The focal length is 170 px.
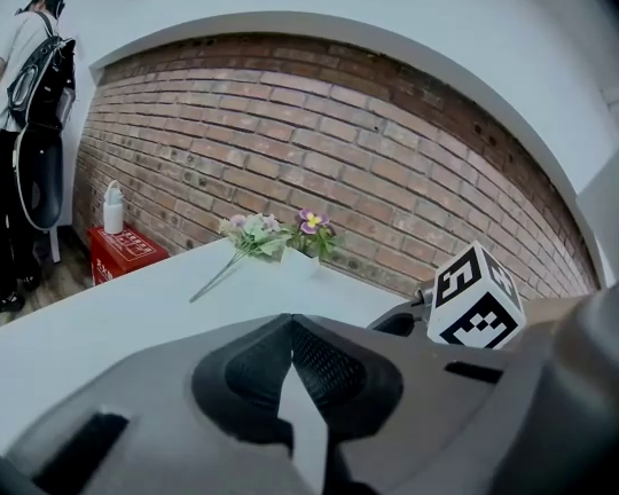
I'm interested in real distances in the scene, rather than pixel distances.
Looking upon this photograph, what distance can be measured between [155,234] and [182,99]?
582 millimetres

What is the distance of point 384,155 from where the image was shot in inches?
17.46

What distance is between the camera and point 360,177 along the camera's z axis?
0.47m

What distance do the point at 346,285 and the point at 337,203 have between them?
0.23 meters

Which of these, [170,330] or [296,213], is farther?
[296,213]

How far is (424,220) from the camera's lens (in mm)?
478

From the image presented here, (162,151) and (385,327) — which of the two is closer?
(385,327)

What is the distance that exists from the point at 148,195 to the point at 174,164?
0.20m

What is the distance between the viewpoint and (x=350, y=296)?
1.346 feet

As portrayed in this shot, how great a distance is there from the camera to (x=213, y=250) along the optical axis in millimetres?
336

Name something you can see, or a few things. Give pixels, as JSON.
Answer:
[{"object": "cut flower stem", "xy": [224, 265]}]

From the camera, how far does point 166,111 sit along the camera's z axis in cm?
43.9

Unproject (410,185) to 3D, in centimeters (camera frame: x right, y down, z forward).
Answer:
(30.2, -17.7, 45.7)

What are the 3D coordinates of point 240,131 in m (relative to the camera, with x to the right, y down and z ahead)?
(-0.218, -0.374, 0.453)

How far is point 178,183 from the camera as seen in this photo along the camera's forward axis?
510 millimetres

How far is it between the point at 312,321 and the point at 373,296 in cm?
40.7

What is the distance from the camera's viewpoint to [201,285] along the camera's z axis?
0.23m
